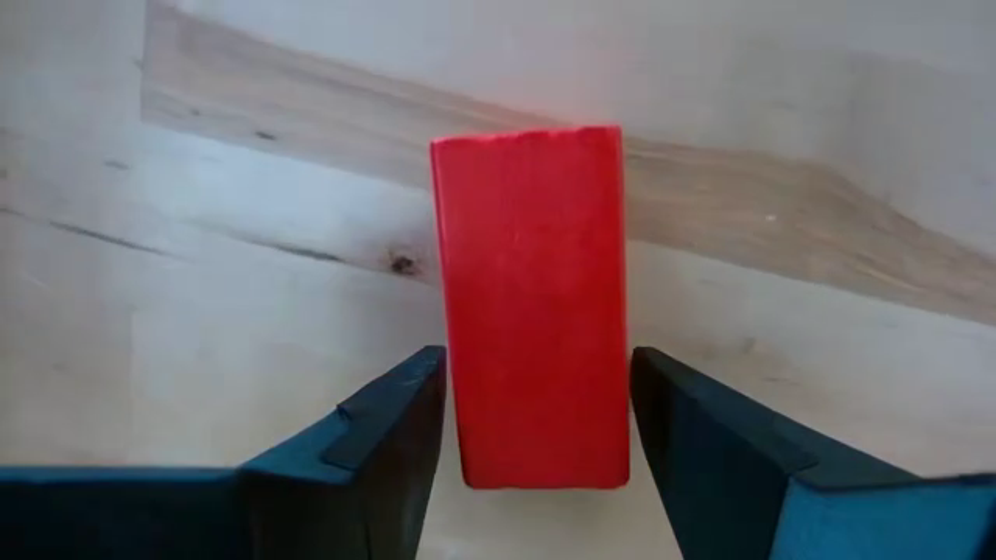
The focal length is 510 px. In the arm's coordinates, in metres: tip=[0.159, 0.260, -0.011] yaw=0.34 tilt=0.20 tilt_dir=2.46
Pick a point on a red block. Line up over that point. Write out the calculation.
Red block: at (533, 304)
Where the gripper would land: (547, 372)
Offset right in the picture: about -0.002 m
Offset up in the picture: about 0.020 m
Picture right, in the arm's axes = (cos(yaw), sin(yaw)) = (cos(0.34), sin(0.34)) = (0.943, 0.333)
Picture up, in the arm's axes = (-sin(yaw), cos(yaw)) = (-0.333, 0.943)
Move = offset right * picture right + offset up * picture up = -0.002 * (0.943, 0.333) + 0.020 * (-0.333, 0.943) = (-0.009, 0.018) m
Goal = tip + move = (0.159, 0.260) + (-0.009, 0.018) = (0.150, 0.278) m
Length of the move = sqrt((-0.009)^2 + 0.018^2) = 0.02012 m
Lined up already (within 0.02 m)? 0.02012 >= 0.02, so no
